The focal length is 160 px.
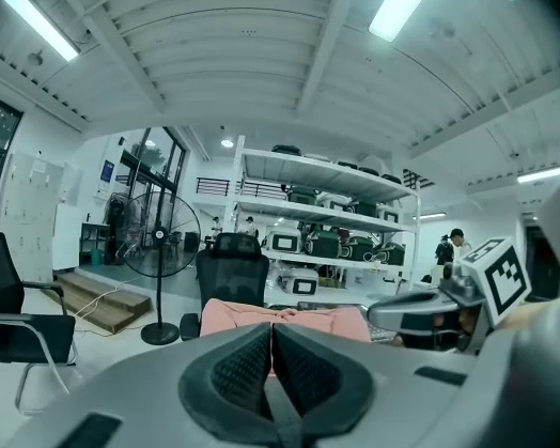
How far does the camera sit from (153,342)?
1047 millimetres

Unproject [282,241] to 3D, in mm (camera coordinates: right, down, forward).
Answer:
(26, 161, 1522)

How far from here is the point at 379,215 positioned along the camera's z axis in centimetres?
169.5

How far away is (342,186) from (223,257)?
1.54 m

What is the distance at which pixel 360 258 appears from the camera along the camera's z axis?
5.087 ft

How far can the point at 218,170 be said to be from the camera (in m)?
7.55

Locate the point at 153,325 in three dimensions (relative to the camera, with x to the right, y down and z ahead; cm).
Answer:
(-140.0, 109.4, 127.2)

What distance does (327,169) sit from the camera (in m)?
1.50

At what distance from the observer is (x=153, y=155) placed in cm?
452.6

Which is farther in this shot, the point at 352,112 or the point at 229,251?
the point at 352,112

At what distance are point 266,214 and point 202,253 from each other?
1046 millimetres

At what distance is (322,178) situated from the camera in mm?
1726

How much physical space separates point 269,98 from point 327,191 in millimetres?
1456

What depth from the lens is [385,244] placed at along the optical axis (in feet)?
5.32

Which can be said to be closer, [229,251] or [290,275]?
[229,251]

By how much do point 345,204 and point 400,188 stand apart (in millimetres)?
638

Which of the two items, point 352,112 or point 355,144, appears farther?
point 355,144
